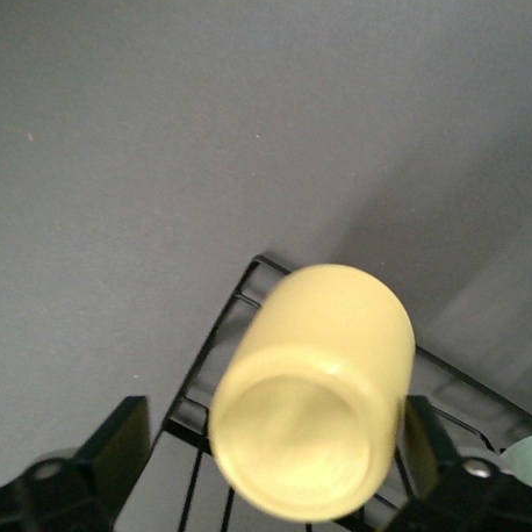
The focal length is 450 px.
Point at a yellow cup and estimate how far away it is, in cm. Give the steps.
Pixel: (306, 418)
Edge pixels: (226, 371), (402, 412)
Span in pixels = √((402 − 226)² + (412 − 371)²) = 181 px
Real span ≈ 5.7 cm
Depth = focal length × real span / span in pixels = 450 × 5.7 / 181 = 14.2 cm
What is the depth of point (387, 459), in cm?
13.7
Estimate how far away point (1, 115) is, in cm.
26.5
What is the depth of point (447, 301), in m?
0.281
